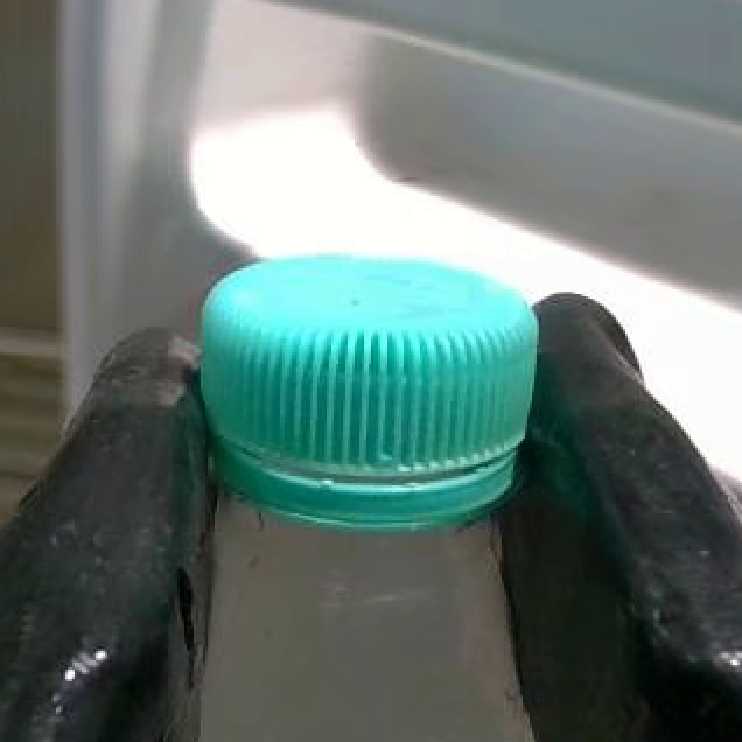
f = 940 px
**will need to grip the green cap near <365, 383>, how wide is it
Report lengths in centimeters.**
I'd put it at 2.7 centimeters.

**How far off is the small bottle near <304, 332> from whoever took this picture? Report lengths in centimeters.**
The depth is 7.2 centimeters.

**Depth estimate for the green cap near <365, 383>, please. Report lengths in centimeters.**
It's 7.0 centimeters away.

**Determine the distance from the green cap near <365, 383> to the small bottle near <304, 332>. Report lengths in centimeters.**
That's roughly 0.6 centimeters.

